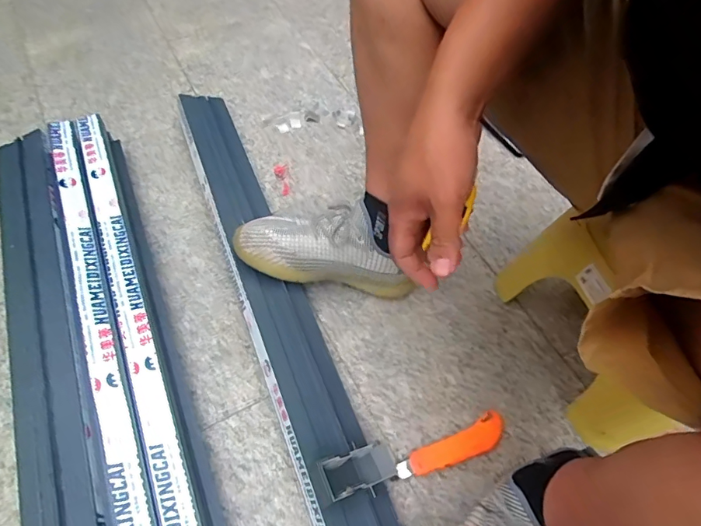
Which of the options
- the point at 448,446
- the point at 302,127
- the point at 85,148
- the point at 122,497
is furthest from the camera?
the point at 302,127

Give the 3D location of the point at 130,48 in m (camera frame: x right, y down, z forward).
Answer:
(-0.534, -0.519, 1.117)

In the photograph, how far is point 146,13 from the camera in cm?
118.6

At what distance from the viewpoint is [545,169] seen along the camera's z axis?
497 millimetres

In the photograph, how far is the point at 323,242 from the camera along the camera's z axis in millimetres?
652

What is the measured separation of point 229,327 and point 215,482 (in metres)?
0.216

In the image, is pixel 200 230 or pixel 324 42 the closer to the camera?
pixel 200 230

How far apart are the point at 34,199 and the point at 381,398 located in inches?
26.35

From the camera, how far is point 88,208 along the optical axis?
0.714m

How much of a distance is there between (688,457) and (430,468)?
402 millimetres

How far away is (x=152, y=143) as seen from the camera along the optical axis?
3.053 ft

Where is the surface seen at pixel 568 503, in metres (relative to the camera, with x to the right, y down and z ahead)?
(0.188, 0.208, 0.398)

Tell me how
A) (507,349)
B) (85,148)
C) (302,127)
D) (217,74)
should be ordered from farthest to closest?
(217,74) → (302,127) → (85,148) → (507,349)

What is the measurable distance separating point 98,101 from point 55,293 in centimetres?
51.2

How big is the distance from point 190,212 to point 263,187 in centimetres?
13.9

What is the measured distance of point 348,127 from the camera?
0.950m

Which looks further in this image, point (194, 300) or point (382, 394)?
point (194, 300)

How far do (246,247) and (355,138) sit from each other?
396 millimetres

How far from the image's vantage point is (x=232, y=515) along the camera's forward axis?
567 mm

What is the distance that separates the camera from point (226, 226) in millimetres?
740

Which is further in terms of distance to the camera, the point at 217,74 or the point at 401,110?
the point at 217,74

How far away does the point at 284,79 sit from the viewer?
1.056 m

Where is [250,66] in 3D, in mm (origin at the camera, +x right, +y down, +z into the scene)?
(-229, -451, 1059)
